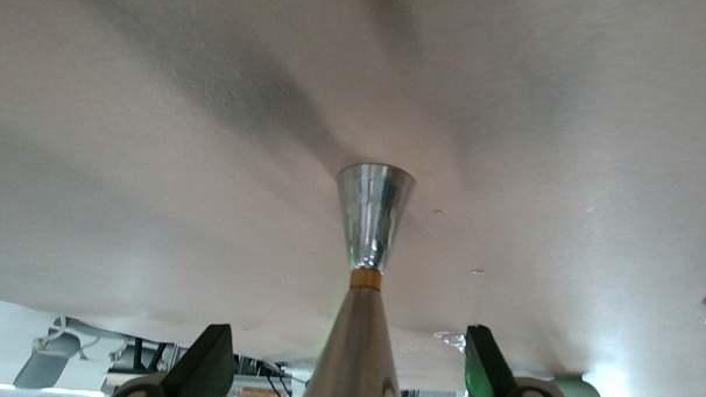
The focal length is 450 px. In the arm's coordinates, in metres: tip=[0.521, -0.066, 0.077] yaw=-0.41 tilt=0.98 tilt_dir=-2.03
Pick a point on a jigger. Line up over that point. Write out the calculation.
Jigger: pixel (365, 297)
Going straight down, the gripper lands at: (348, 357)
Error right in the picture ≈ 0.004 m
Error up in the picture ≈ -0.020 m (as if seen from straight overhead; perspective puts the point's pixel above the landing spot)
Picture right, in the arm's axes = (cos(yaw), sin(yaw)) = (cos(-0.41), sin(-0.41)) = (0.917, -0.399)
Picture up, in the arm's axes = (-sin(yaw), cos(yaw)) = (0.399, 0.917)
Move = error right · picture right + error up · picture up = 0.004 · (0.917, -0.399) + (-0.020) · (0.399, 0.917) = (-0.004, -0.020) m
Target = tip + move = (0.521, -0.066) + (-0.004, -0.020) = (0.517, -0.086) m
Length of the move = √((-0.004)² + (-0.020)²) = 0.02040 m
Lined up before moving (within 0.02 m)? 0.02040 ≥ 0.02, so no
